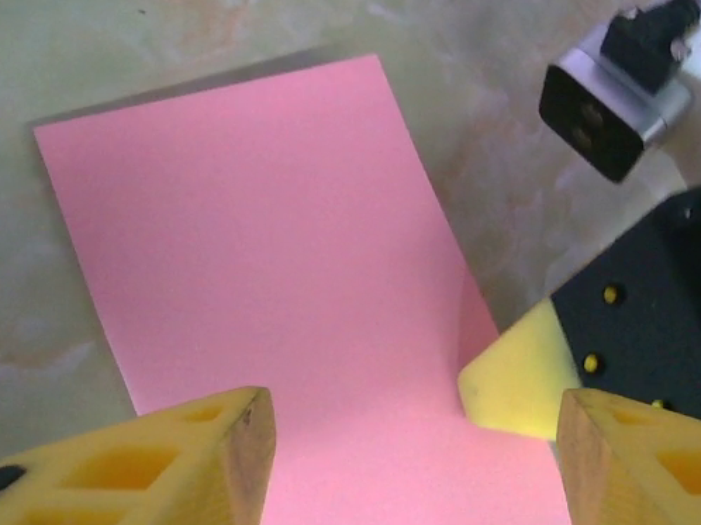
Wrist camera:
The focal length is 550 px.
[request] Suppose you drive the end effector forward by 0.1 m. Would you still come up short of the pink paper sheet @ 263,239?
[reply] nope
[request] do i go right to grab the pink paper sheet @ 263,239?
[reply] nope
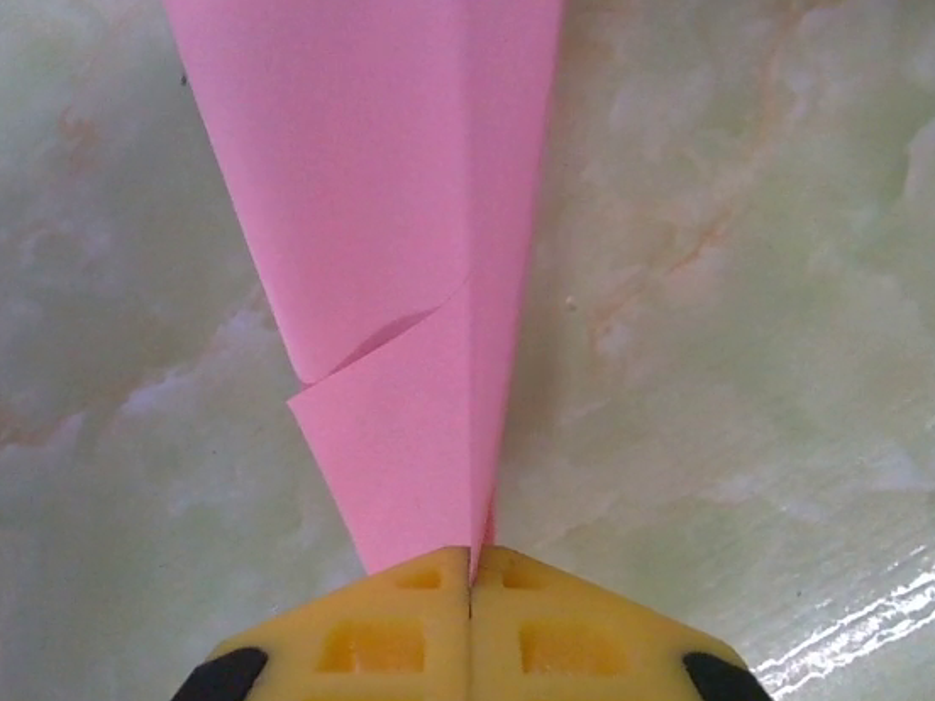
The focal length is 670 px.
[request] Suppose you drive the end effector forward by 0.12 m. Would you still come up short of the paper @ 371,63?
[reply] nope
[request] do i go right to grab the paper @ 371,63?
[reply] nope
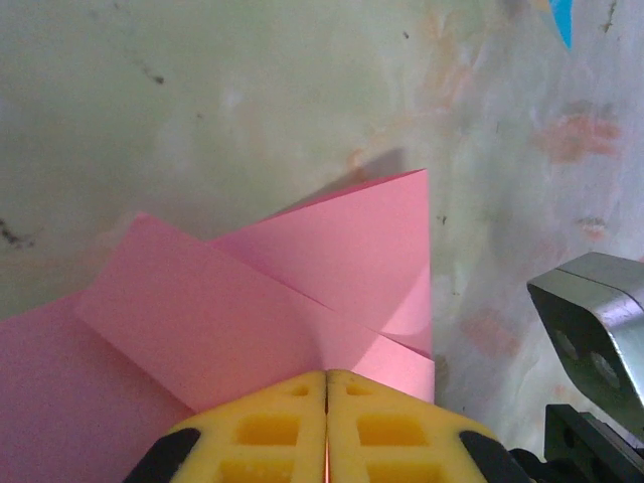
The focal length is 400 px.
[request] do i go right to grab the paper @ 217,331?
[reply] nope
